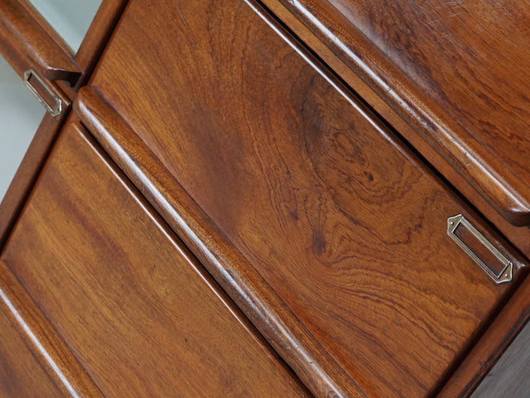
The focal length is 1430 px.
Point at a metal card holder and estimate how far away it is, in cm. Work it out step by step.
Position in the image: (487, 251)
Endpoints: (449, 217), (510, 281)
Span in the image = √((510 - 449)² + (281 - 217)²) = 88 px
Actual span ≈ 7.1 cm
Depth = focal length × actual span / span in the image = 1430 × 7.1 / 88 = 115.4 cm
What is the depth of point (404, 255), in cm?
121.0
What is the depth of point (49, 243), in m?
1.51
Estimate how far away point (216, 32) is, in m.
1.32
